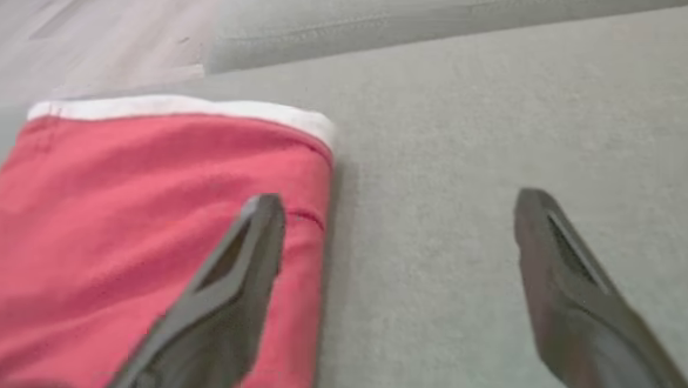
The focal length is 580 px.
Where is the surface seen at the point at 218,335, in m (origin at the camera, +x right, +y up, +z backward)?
(-0.017, -0.019, -0.081)

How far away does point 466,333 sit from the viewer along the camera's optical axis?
21.1cm

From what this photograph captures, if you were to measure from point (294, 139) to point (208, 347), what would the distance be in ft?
0.636

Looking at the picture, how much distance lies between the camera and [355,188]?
0.927ft

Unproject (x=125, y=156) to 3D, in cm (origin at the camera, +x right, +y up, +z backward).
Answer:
(-9.6, 1.7, -26.3)

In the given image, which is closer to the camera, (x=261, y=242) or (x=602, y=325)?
(x=602, y=325)

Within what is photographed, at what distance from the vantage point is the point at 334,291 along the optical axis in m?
0.239

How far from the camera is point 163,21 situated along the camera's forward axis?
1.610m

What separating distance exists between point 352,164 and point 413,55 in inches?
5.23

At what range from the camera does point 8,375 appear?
0.675 ft

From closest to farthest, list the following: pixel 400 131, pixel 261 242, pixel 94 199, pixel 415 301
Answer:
pixel 261 242 → pixel 415 301 → pixel 94 199 → pixel 400 131

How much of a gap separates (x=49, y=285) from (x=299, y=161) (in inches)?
4.19

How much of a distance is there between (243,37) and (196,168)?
0.370 meters

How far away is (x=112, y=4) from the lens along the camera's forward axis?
1.821 metres

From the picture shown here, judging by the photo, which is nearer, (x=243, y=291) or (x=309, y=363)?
(x=243, y=291)

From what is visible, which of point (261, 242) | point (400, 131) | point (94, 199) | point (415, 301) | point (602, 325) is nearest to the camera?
point (602, 325)

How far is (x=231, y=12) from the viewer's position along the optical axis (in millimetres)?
620

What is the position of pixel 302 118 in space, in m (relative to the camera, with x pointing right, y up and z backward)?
(-0.020, 0.036, -0.279)

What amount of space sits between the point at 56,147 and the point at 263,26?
1.130ft

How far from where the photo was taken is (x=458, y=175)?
0.273 metres

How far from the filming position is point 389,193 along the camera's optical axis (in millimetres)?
274
